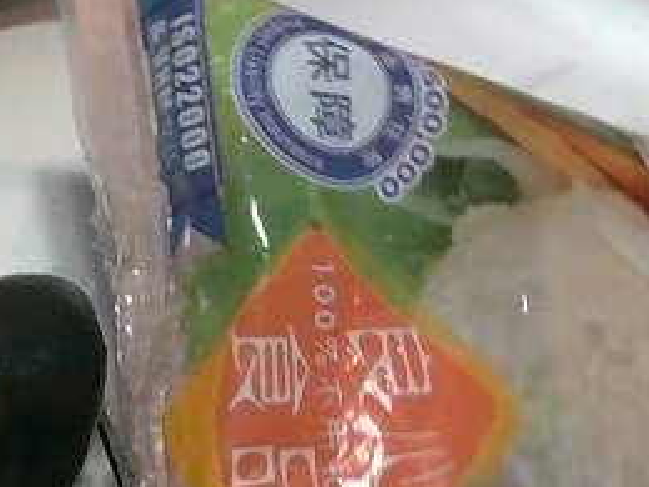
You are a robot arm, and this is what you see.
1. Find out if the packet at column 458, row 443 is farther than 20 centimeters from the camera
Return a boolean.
False
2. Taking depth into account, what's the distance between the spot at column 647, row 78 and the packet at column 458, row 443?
~15.1 centimeters
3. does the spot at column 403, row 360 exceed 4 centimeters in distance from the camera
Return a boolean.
True
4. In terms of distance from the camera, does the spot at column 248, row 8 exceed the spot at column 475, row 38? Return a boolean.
False
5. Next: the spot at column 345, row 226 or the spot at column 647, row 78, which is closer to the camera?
The spot at column 345, row 226
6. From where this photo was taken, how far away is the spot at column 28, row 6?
~17.1 centimeters
